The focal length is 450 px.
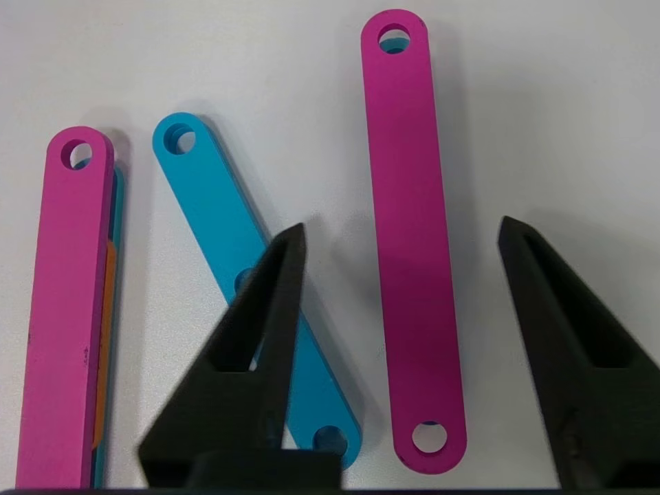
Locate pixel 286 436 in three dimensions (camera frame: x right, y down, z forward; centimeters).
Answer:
(-1.3, 5.5, 13.1)

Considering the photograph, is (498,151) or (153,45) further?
(153,45)

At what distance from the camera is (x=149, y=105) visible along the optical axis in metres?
0.153

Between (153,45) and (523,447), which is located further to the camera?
(153,45)

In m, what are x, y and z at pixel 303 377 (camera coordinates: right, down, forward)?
(-0.007, 0.037, 0.128)

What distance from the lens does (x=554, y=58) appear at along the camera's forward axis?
13.4cm

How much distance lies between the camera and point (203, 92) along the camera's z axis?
15.0 cm

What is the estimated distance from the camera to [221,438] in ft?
0.251

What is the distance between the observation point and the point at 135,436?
0.459 feet

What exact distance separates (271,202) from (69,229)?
2.34 inches

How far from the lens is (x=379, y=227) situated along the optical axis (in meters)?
0.125

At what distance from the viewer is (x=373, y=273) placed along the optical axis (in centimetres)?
13.5

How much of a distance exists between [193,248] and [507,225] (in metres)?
0.095

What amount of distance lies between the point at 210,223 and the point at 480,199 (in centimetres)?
8.2

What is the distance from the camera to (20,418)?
14.7 cm

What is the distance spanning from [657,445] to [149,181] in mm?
148

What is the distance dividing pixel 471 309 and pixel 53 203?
128 mm

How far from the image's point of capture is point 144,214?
148 millimetres

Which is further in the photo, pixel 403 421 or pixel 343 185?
pixel 343 185

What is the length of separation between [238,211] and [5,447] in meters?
0.104

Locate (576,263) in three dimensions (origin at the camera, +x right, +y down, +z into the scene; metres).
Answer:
(0.073, 0.005, 0.126)
